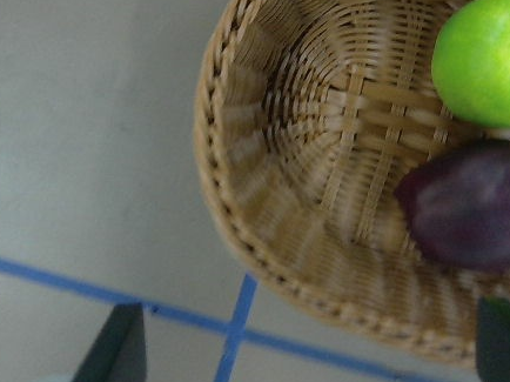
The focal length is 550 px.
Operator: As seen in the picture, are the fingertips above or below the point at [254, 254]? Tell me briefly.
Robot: In the picture, the fingertips are below the point at [254, 254].
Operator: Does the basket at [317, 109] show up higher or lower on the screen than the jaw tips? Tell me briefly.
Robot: The basket at [317, 109] is higher in the picture.
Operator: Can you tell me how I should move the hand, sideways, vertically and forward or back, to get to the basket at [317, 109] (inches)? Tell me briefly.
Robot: Estimate: 0.8 in right, 1.6 in up and 7.6 in forward.
